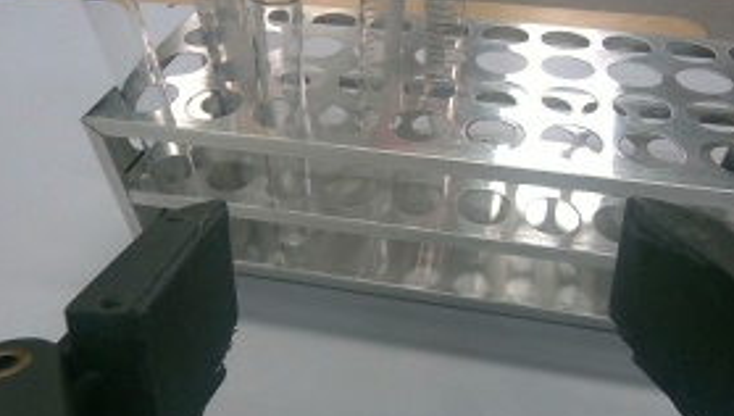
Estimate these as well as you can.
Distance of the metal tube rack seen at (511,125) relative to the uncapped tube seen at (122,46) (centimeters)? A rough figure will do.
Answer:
About 12cm.
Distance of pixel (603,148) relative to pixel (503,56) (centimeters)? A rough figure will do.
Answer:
About 6cm.
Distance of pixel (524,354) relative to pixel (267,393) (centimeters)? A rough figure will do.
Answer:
About 9cm.
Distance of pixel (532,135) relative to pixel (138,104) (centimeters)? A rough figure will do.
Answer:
About 13cm.
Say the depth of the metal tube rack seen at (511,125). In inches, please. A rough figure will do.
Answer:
About 7in.
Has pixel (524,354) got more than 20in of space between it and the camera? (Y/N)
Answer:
N.
